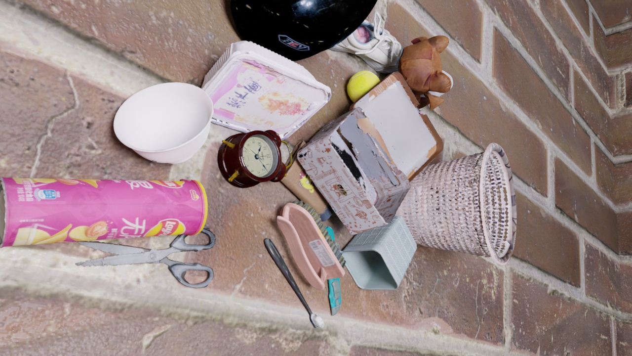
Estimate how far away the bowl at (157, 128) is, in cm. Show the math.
Opposite edges: (112, 123), (210, 123)
Actual size across the view ≈ 12.3 cm
Size in pixels = 210 - 112 = 98 px
Focal length ≈ 450 px
Distance from the camera = focal length * actual size / size in pixels = 450 * 12.3 / 98 = 56.5 cm
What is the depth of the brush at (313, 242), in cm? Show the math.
Opposite edges: (285, 204), (328, 279)
Actual size across the view ≈ 13.7 cm
Size in pixels = sqrt((328 - 285)^2 + (279 - 204)^2) = 86 px
Distance from the camera = focal length * actual size / size in pixels = 450 * 13.7 / 86 = 71.7 cm
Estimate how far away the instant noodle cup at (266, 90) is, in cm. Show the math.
Opposite edges: (207, 72), (308, 120)
Actual size across the view ≈ 16.2 cm
Size in pixels = sqrt((308 - 207)^2 + (120 - 72)^2) = 112 px
Distance from the camera = focal length * actual size / size in pixels = 450 * 16.2 / 112 = 65.1 cm
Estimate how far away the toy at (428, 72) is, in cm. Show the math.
Opposite edges: (431, 36), (431, 109)
Actual size across the view ≈ 14.6 cm
Size in pixels = 109 - 36 = 73 px
Distance from the camera = focal length * actual size / size in pixels = 450 * 14.6 / 73 = 90.0 cm
